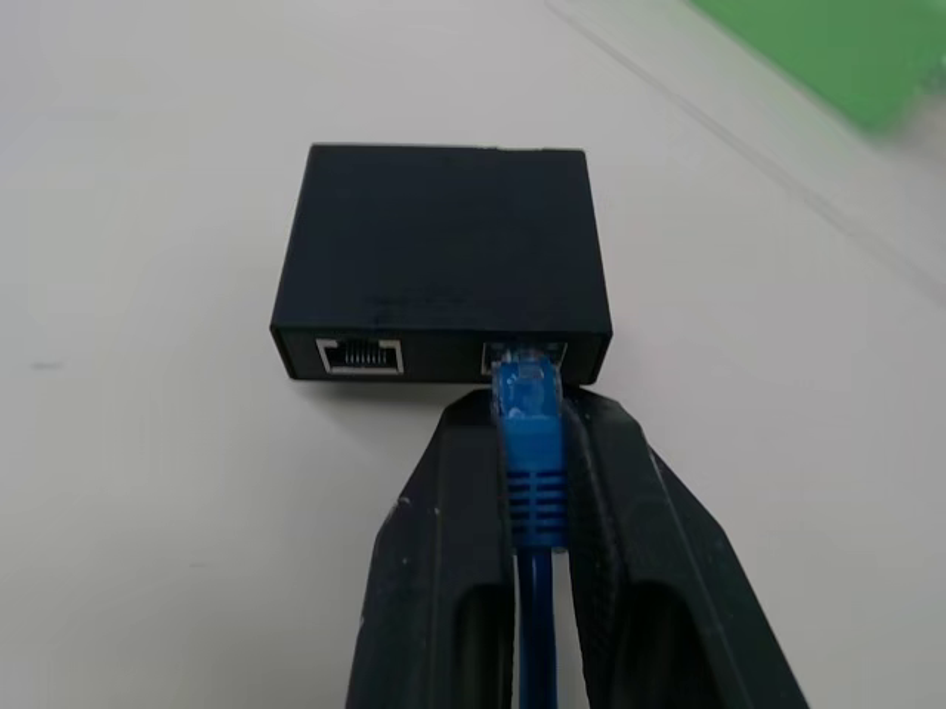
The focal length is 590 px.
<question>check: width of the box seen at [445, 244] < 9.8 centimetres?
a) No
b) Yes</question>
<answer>b</answer>
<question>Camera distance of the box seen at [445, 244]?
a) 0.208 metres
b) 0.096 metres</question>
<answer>b</answer>
